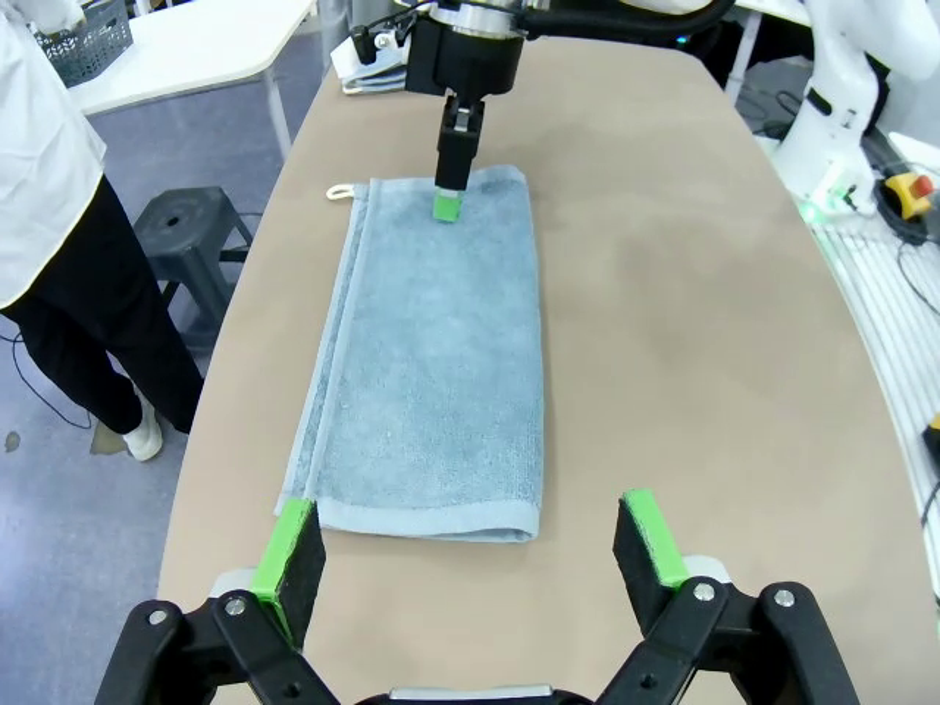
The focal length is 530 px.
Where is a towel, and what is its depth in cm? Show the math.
Pixel: (428, 354)
Edges: (320, 342), (541, 357)
Size in the image = √((541 - 320)² + (357 - 342)²) = 222 px
True size ≈ 17.5 cm
Depth = focal length × true size / size in the image = 530 × 17.5 / 222 = 41.8 cm
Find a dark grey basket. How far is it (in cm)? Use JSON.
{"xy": [81, 33], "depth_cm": 77.8}
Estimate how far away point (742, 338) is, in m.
0.421
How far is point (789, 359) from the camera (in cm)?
40.9
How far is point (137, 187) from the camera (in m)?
1.982
